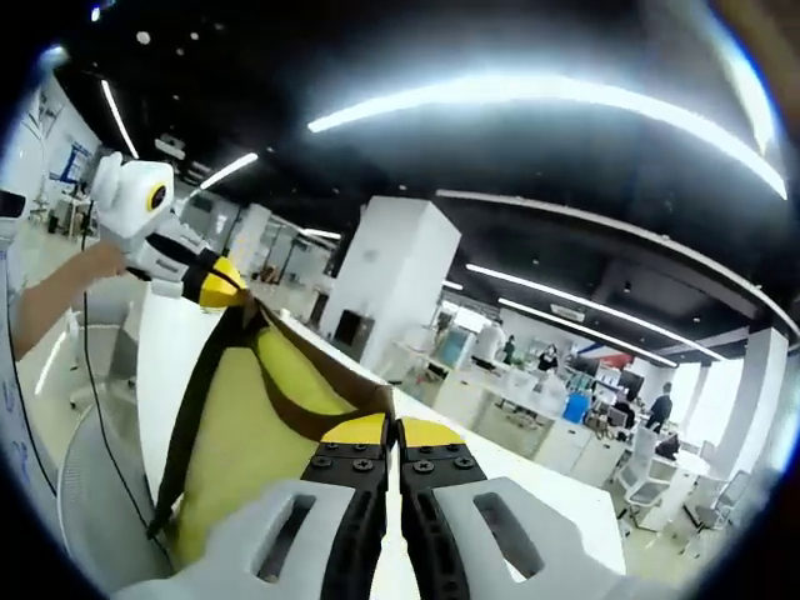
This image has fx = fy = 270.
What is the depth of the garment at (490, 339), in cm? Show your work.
Real size: about 65.7 cm
Opposite edges: (479, 358), (499, 326)
Size in the image = sqrt((499 - 479)^2 + (358 - 326)^2) = 38 px
Distance from the camera = focal length * real size / size in the image = 270 * 65.7 / 38 = 466.8 cm
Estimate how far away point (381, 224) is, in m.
3.479
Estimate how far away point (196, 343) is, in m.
0.807
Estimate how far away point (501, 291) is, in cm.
567.9
